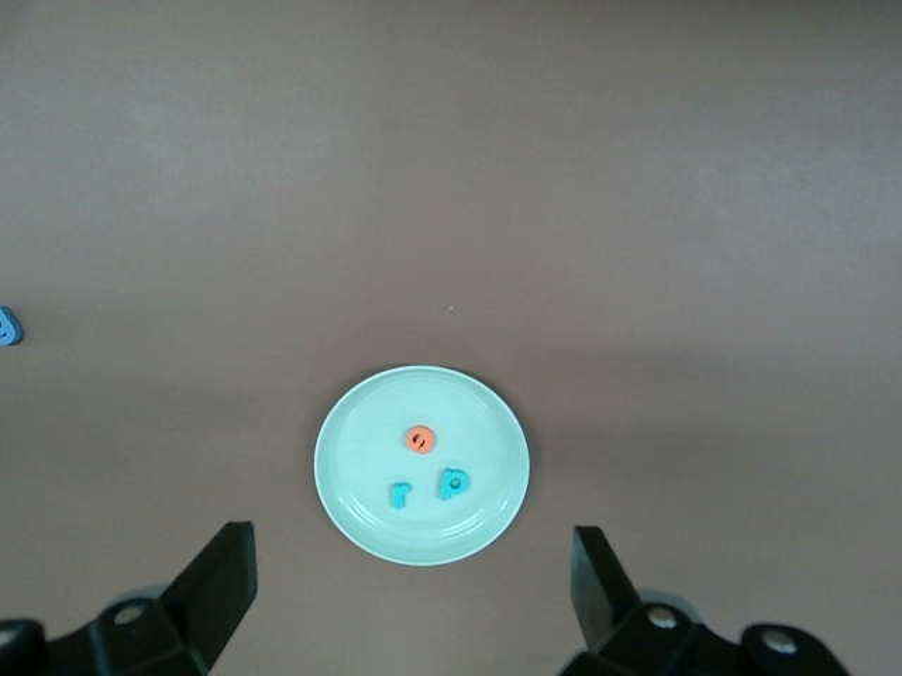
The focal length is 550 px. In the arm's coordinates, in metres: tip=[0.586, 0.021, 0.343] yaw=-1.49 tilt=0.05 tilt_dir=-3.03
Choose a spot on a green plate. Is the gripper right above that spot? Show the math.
Green plate: at (361, 478)
Going straight down, the gripper lands at: (438, 341)
Gap right in the picture ≈ -0.076 m
Gap up in the picture ≈ -0.131 m
Picture right, in the arm's axes = (cos(yaw), sin(yaw)) = (cos(-1.49), sin(-1.49)) = (0.081, -0.997)
Picture up, in the arm's axes = (-sin(yaw), cos(yaw)) = (0.997, 0.081)
Move = gap right · picture right + gap up · picture up = -0.076 · (0.081, -0.997) + (-0.131) · (0.997, 0.081) = (-0.137, 0.065) m
Goal = tip + move = (0.586, 0.021) + (-0.137, 0.065) = (0.449, 0.086) m
Distance to move = √((-0.137)² + 0.065²) = 0.152 m
Lined up (within 0.02 m)? 0.152 ≥ 0.02, so no
